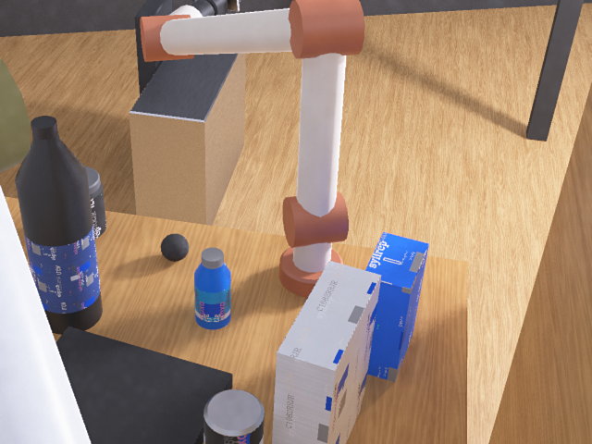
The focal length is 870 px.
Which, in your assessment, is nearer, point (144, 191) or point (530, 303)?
point (530, 303)

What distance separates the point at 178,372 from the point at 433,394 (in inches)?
13.10

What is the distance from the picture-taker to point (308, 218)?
1209 mm

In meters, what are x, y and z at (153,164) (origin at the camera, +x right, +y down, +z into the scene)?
(-0.423, -0.171, 2.574)

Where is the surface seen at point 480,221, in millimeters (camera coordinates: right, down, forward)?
(610, -2, 2872)

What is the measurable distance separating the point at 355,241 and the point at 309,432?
183.1 centimetres

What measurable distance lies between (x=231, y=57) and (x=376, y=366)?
1811 mm

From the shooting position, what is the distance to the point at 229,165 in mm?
2936

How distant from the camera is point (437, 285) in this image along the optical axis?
1316 mm

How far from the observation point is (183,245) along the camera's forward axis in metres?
1.308

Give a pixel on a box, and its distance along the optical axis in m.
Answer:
(326, 359), 0.878 m

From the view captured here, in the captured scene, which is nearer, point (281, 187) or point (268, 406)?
point (268, 406)

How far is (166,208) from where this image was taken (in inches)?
104.91

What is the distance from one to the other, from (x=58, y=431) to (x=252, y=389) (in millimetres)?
728

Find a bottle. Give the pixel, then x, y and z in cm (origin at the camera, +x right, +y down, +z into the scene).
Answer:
(213, 290), at (-11.2, 9.3, 117.2)

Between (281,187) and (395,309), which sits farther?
(281,187)

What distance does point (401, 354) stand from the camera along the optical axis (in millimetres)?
1148

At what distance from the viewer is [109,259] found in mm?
1325

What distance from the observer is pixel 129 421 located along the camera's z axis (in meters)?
1.044

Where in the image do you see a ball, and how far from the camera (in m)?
(174,247), 1.301 m
